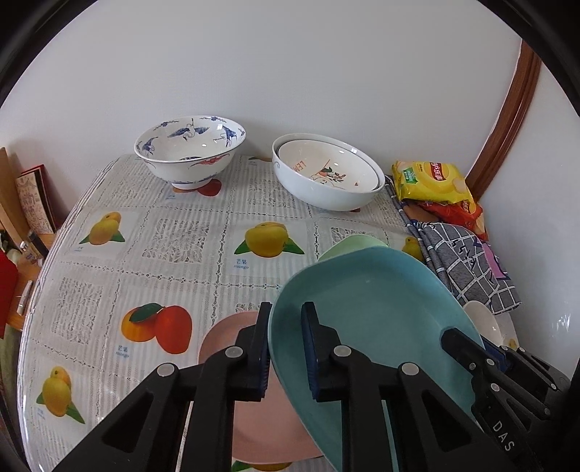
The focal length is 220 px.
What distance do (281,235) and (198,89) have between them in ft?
1.076

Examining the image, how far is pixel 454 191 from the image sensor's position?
353 millimetres

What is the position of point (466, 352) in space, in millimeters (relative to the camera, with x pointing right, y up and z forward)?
(124, -68, 104)

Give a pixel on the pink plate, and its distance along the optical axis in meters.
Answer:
(266, 430), 0.154 meters

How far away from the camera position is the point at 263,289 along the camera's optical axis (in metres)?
0.251

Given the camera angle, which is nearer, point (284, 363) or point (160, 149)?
point (284, 363)

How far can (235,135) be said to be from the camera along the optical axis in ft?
1.101

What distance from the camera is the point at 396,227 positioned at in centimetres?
37.4

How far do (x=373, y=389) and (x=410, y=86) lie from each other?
1.765ft

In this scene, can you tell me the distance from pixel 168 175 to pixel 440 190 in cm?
48.9

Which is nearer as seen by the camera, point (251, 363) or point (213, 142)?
point (251, 363)

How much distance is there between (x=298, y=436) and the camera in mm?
152

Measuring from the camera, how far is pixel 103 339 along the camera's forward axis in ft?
0.547

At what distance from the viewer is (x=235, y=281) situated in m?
0.250

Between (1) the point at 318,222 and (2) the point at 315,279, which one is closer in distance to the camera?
(2) the point at 315,279

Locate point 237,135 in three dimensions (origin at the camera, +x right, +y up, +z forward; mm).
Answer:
(-81, 193, 328)

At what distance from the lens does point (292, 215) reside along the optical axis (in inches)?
13.18

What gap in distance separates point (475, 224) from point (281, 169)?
0.446 m
